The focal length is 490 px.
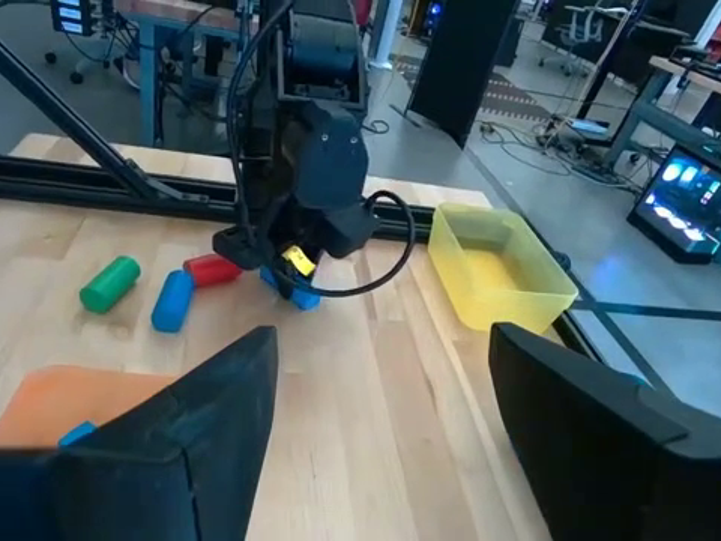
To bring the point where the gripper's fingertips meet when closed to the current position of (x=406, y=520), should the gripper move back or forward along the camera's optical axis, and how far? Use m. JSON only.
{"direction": "forward", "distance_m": 0.260}

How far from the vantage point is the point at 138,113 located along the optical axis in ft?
8.886

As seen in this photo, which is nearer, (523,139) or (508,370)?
(508,370)

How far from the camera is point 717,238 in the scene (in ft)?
9.481

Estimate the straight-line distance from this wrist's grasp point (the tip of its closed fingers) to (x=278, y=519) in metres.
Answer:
0.292

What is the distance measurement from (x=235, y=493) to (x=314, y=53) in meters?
0.377

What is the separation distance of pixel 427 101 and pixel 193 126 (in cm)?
188.1

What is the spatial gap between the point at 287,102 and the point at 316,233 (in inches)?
5.01

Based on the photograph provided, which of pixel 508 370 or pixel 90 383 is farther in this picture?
pixel 90 383

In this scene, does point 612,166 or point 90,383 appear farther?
point 612,166

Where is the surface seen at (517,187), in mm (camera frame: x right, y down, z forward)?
(1000, -536, 3184)

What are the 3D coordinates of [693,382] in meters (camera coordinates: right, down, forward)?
(1.309, 0.441, 1.996)

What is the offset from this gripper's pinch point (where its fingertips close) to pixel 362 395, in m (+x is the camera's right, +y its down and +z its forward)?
(-0.002, 0.098, 0.343)

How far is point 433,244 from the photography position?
2.169 ft

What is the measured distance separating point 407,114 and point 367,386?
3662 mm

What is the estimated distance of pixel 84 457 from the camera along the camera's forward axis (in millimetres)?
38

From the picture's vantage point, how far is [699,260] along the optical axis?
9.527 ft

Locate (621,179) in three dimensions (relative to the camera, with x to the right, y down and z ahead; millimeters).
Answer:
(1891, -663, 3649)

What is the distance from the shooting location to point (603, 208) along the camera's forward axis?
3.240 m

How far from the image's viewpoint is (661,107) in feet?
11.558

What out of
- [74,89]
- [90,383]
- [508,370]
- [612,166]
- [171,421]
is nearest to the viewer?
[171,421]

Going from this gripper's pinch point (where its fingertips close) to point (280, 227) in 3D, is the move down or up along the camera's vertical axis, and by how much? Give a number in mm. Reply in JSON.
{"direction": "up", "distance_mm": 57}

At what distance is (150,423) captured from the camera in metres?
0.062

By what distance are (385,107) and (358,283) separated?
352.3cm

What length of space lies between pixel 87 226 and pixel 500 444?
51.0cm

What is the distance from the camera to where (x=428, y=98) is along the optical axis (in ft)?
12.081

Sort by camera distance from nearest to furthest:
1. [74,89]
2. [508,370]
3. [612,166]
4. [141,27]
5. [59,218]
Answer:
[508,370] → [59,218] → [141,27] → [74,89] → [612,166]
